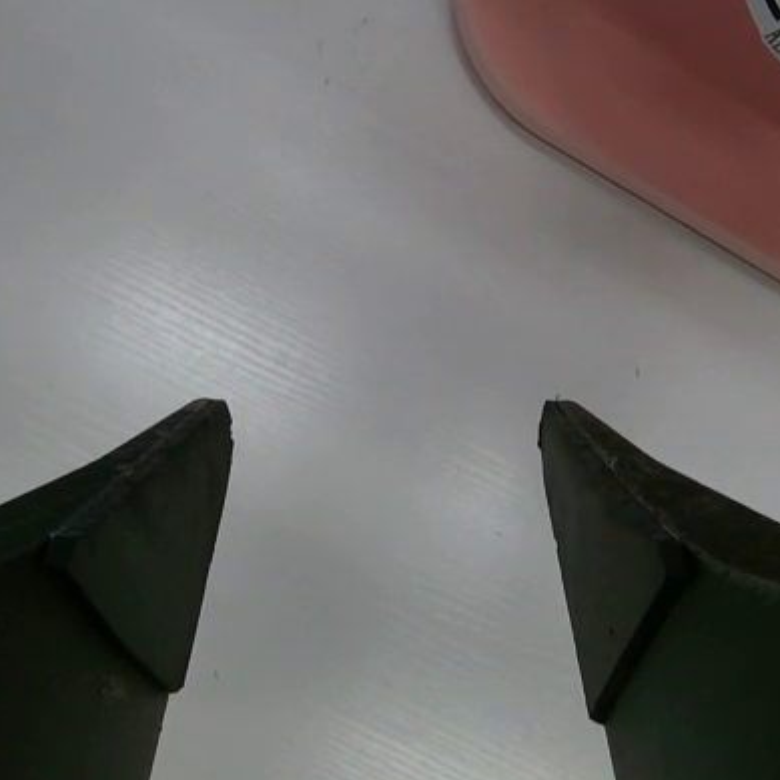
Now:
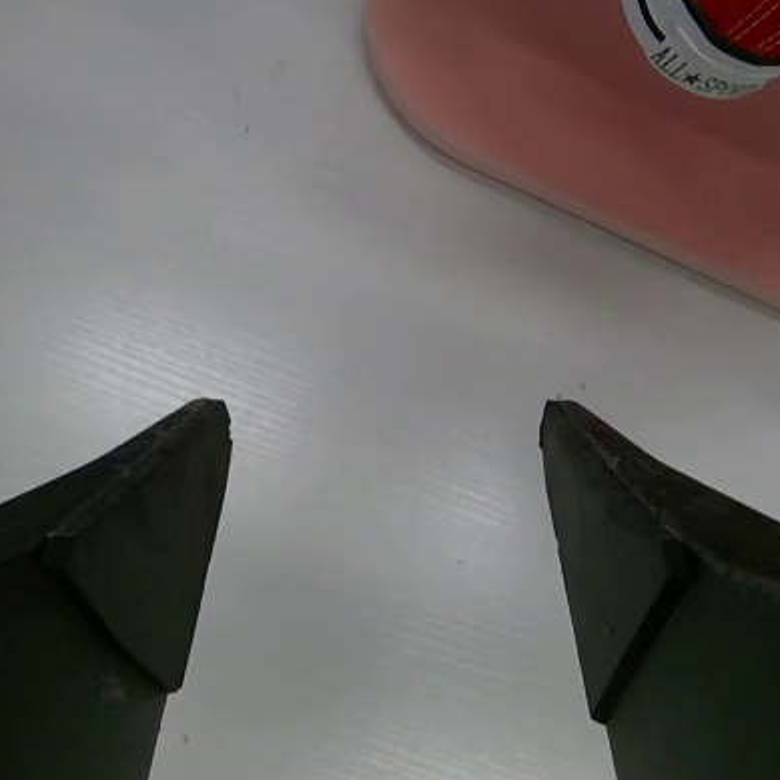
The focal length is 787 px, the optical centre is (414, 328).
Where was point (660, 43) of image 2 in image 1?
[777, 22]
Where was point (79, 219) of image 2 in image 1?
[153, 155]
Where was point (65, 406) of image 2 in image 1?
[123, 338]
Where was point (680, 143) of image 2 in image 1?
[761, 138]
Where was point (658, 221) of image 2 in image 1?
[731, 215]
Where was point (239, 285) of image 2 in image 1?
[304, 237]
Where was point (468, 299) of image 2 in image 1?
[529, 275]
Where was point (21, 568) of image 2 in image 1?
on the gripper
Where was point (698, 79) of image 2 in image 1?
out of view
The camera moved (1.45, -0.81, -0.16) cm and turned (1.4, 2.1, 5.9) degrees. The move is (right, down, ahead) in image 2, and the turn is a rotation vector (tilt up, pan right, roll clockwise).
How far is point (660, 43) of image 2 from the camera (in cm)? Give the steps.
Match in image 1: (777, 22)
Lens distortion: small
Without the rotation = (777, 22) rotated by (-1.4, -2.1, -5.9) degrees = (708, 15)
Shift in x = 708 - 660 = 48 px
Pixels from centre = 708 - 414 = 294 px
Depth = (focal length * move right - pixels from centre * move ahead) / shift = (787 * 1.45 - 294 * (-0.16)) / 48 = (1141.15 - (-47.04)) / 48 = 1188.19 / 48 = 24.8 cm
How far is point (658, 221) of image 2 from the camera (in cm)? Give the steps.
Match in image 1: (731, 215)
Lens distortion: small
Without the rotation = (731, 215) rotated by (-1.4, -2.1, -5.9) degrees = (685, 206)
Shift in x = 685 - 658 = 27 px
Pixels from centre = 685 - 414 = 271 px
Depth = (focal length * move right - pixels from centre * move ahead) / shift = (787 * 1.45 - 271 * (-0.16)) / 27 = (1141.15 - (-43.36)) / 27 = 1184.51 / 27 = 43.9 cm
